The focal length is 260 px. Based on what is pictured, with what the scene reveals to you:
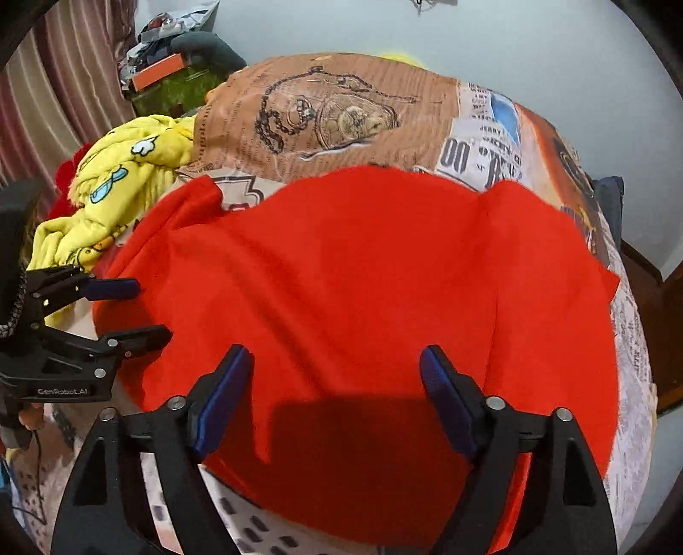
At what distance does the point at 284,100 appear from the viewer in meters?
0.336

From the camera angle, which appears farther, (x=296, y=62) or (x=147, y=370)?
(x=296, y=62)

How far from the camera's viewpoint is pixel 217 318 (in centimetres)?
14.9

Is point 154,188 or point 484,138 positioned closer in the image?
point 484,138

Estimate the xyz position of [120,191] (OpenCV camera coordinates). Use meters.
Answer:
(-0.310, -0.131, 0.271)

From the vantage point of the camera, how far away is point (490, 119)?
0.907 feet

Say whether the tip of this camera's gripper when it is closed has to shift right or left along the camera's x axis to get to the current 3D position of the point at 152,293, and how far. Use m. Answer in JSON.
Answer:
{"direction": "left", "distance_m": 0.162}

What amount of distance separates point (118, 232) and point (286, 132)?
29.7cm

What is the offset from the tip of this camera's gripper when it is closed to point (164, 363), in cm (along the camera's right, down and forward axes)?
(-11.5, 1.8, 1.5)

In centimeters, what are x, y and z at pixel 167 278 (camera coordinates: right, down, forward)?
(-14.6, -0.3, 19.8)

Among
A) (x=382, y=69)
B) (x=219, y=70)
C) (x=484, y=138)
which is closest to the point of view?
(x=484, y=138)

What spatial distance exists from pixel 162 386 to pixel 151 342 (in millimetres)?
31

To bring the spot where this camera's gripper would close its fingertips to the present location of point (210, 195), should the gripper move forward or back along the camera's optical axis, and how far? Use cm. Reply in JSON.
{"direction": "forward", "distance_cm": 15.0}

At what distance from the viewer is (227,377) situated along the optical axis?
0.090 m

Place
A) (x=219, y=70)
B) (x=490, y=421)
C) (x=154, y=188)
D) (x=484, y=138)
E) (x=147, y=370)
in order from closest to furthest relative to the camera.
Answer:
(x=490, y=421), (x=147, y=370), (x=484, y=138), (x=154, y=188), (x=219, y=70)

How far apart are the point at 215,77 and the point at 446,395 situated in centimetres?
172.3

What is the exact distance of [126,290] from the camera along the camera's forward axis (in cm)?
18.0

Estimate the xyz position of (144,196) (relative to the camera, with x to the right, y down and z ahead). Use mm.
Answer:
(-291, -133, 312)

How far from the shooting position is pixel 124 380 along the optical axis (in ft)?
0.447

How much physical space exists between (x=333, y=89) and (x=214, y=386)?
448 mm

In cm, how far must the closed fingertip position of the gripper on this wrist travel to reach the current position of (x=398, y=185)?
12.8

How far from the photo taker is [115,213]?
0.268m

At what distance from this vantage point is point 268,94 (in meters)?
0.331

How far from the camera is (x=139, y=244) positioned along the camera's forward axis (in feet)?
0.785

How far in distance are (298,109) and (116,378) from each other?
411 millimetres

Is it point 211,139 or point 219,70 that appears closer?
point 211,139

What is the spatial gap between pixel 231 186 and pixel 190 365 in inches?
12.26
